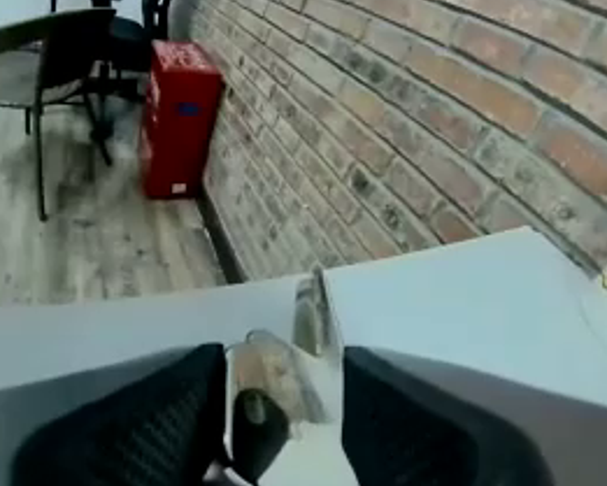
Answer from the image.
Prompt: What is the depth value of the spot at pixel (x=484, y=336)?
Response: 220 mm

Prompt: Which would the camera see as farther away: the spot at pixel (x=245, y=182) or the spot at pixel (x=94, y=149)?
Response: the spot at pixel (x=94, y=149)

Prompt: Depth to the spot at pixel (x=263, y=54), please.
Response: 835 mm

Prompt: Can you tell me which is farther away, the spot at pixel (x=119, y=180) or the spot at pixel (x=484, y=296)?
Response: the spot at pixel (x=119, y=180)

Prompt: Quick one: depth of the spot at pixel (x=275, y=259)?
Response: 882 mm

